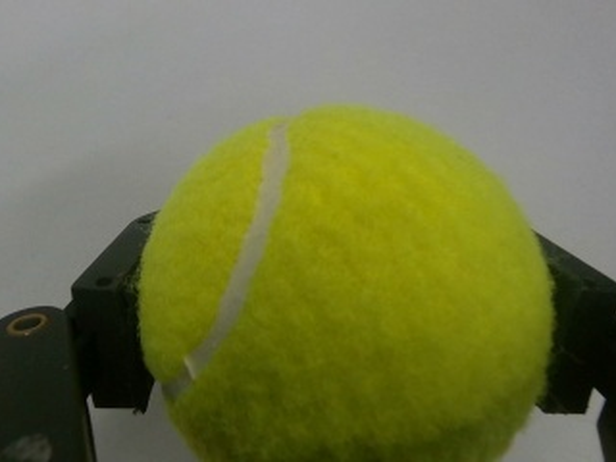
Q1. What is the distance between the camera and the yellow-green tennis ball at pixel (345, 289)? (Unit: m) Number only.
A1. 0.048

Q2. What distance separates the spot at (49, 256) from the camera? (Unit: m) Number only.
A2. 0.120

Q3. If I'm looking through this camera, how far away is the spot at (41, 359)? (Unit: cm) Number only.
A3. 5.6

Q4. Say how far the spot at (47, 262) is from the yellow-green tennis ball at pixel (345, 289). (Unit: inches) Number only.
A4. 4.3

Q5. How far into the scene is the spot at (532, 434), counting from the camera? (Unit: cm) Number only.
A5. 14.2

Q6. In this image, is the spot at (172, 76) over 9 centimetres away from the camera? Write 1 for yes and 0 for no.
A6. 1

